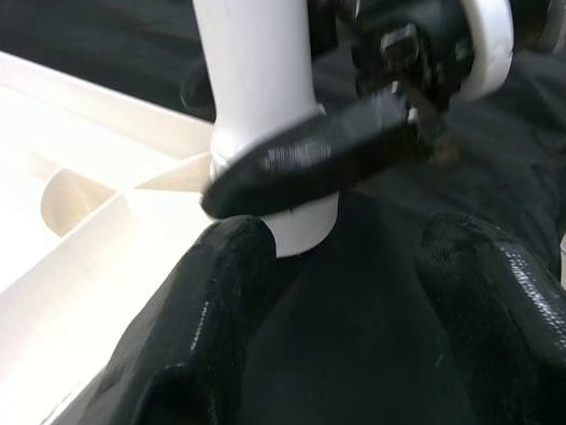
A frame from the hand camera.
Report the depth value at the point at column 379, row 1. Roughly is fine.

~145 millimeters

Compute the depth of the point at column 336, row 398 in camera coordinates. Roughly is fine.

~170 millimeters

distance camera the point at column 388, row 324
Roughly is fine.

~187 millimeters

The point at column 514, row 22 nearer to the lens than the point at column 503, row 266? Write 1 for yes and 0 for no.

0

